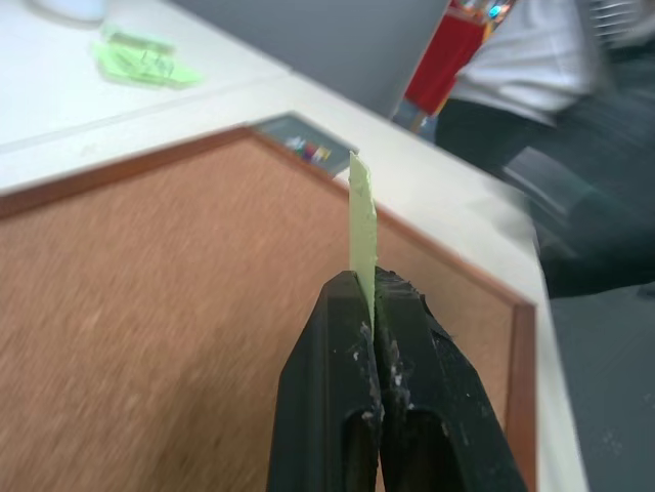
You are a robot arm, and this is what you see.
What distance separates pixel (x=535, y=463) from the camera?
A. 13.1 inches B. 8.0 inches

B.

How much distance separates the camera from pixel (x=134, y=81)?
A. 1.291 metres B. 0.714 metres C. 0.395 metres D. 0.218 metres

C.

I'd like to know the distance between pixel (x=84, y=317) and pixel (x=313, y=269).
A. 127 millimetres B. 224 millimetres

A.

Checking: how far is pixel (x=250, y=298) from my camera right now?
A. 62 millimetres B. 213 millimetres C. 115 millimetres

B.

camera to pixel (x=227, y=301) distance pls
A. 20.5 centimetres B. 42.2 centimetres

A.

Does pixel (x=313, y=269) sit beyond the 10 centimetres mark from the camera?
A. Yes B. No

A.

